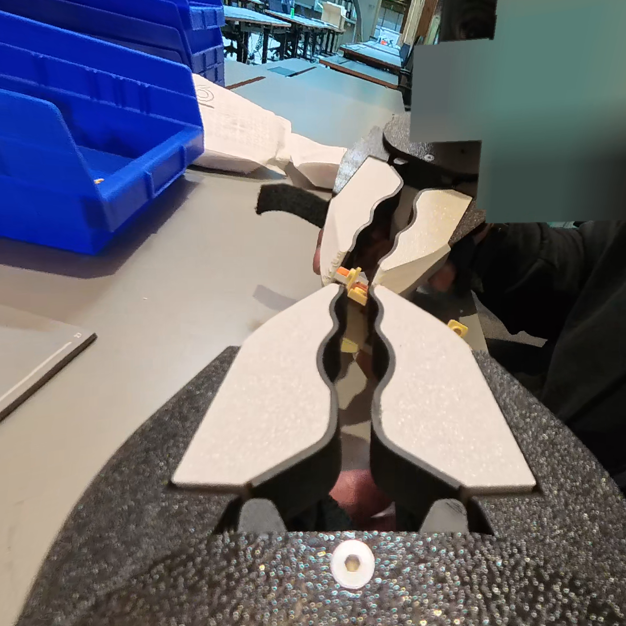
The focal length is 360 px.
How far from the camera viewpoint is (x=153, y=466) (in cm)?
6.9

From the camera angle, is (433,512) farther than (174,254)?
No

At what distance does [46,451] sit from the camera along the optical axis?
0.174 metres

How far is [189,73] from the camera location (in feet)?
1.228

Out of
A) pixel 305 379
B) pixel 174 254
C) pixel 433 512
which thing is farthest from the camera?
pixel 174 254

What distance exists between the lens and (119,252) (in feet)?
0.972

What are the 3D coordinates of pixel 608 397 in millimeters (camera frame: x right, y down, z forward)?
(190, 54, 206)

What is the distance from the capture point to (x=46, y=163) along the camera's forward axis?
237 millimetres

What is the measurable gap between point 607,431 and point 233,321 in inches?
9.93

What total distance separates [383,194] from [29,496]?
20.9cm

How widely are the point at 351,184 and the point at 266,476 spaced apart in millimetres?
172

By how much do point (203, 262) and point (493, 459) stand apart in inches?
10.96

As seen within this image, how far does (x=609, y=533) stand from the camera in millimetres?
50

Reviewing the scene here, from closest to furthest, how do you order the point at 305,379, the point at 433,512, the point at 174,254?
the point at 433,512, the point at 305,379, the point at 174,254

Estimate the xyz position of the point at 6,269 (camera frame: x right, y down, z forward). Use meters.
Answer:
(-0.193, -0.028, 0.260)

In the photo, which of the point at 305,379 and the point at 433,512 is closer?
the point at 433,512

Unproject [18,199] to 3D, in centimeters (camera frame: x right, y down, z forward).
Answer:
(-18.4, -7.2, 25.8)

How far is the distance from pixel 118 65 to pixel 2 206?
206 mm

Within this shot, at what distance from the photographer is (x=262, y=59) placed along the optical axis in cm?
468.5

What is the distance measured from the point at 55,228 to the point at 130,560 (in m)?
0.275

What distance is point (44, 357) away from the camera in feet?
0.681

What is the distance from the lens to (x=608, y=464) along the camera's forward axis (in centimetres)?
19.3
